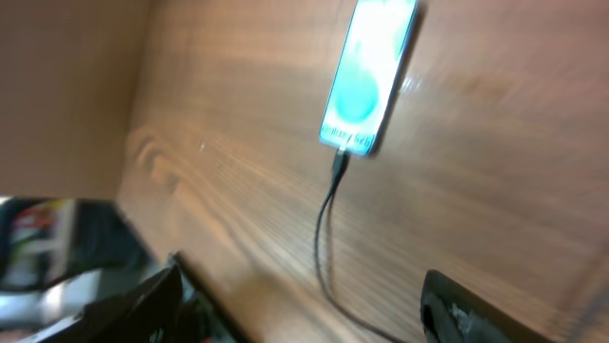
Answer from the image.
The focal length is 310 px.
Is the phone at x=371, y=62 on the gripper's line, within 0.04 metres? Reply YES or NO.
NO.

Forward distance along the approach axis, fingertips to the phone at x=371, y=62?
0.242 metres.

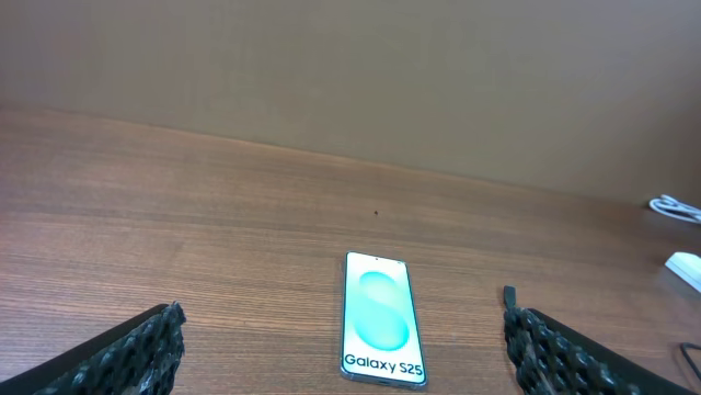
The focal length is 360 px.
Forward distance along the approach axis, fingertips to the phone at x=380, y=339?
0.147 metres.

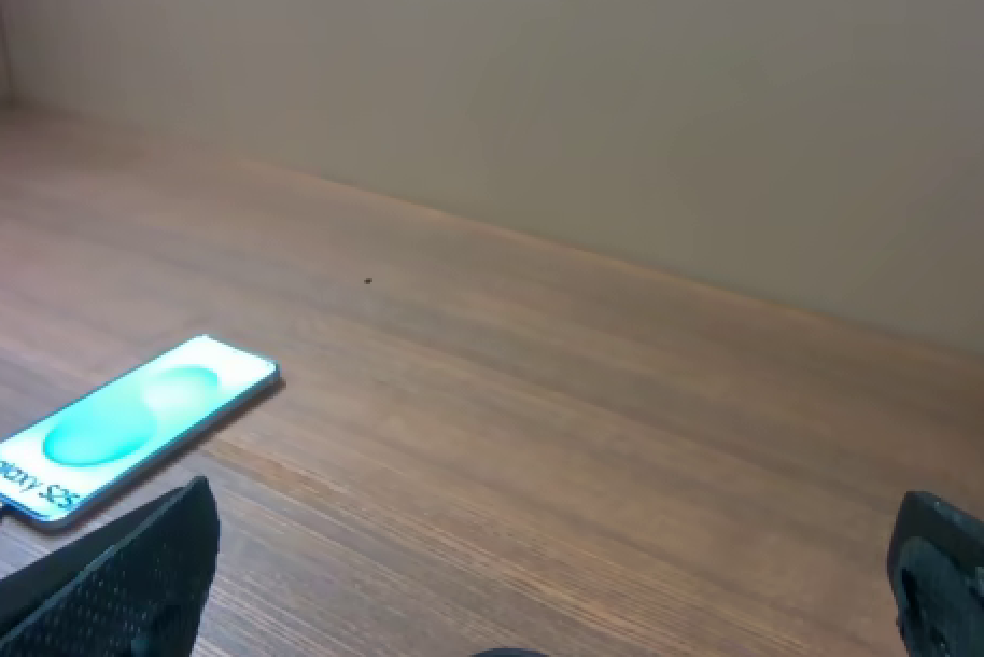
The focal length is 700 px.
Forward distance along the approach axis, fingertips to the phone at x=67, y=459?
0.192 metres.

